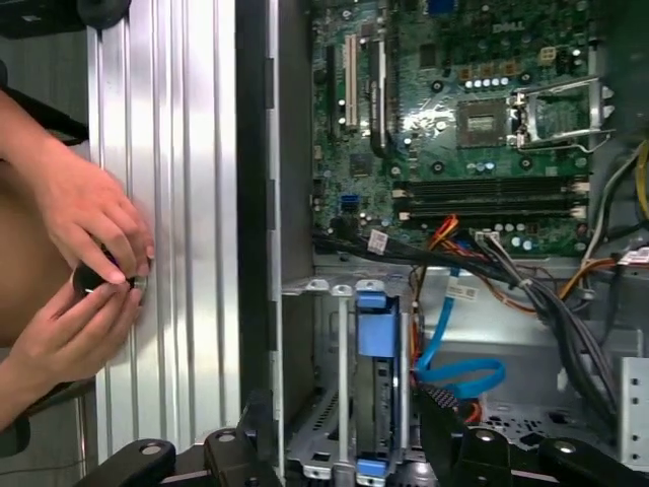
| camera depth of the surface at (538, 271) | 36 cm. |
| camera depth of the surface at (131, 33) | 48 cm. |
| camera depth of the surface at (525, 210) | 34 cm. |
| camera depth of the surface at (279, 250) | 25 cm. |
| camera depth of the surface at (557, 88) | 33 cm. |
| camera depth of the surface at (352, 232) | 33 cm. |
